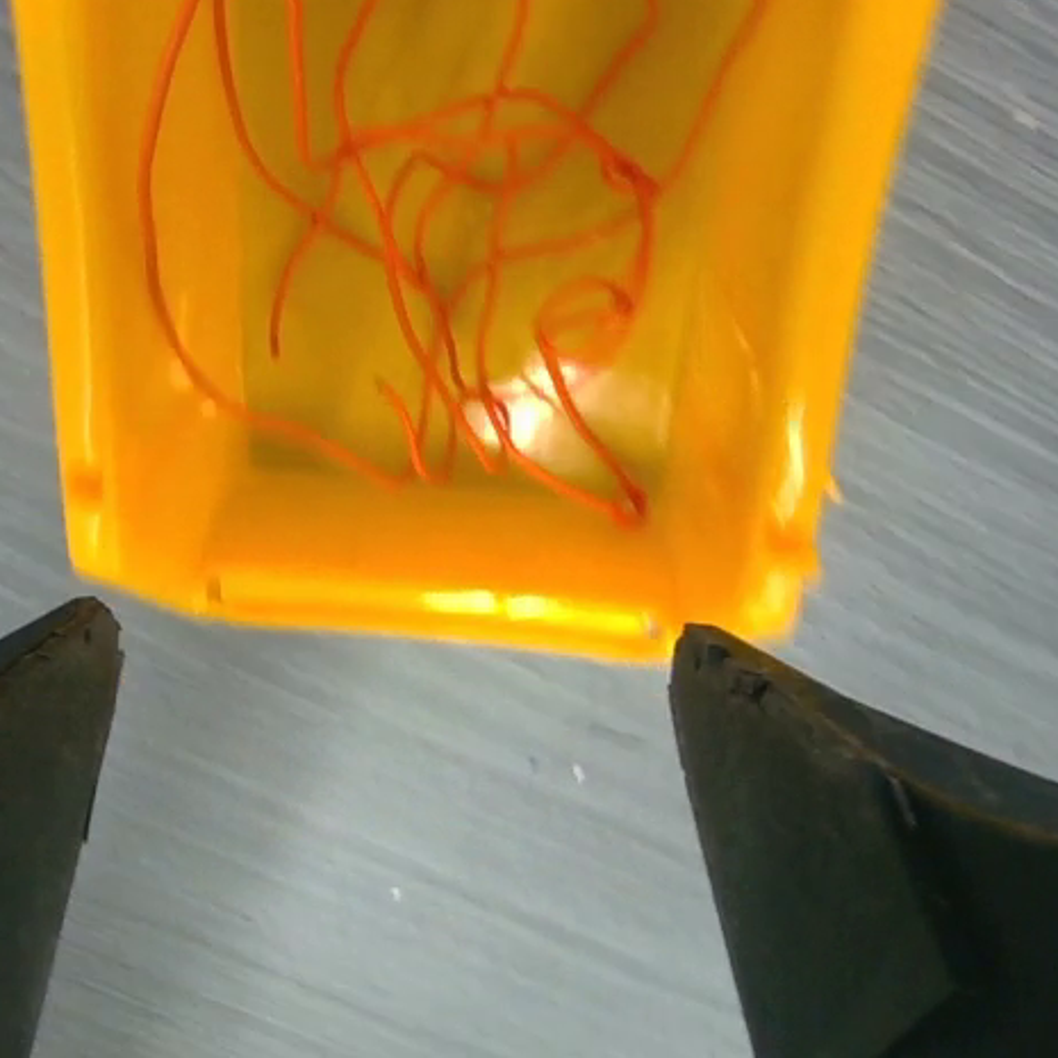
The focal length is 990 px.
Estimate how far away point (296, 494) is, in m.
0.229
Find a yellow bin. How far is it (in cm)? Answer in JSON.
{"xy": [463, 203], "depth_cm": 20.8}
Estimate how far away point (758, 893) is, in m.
0.111
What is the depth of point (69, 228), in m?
0.141
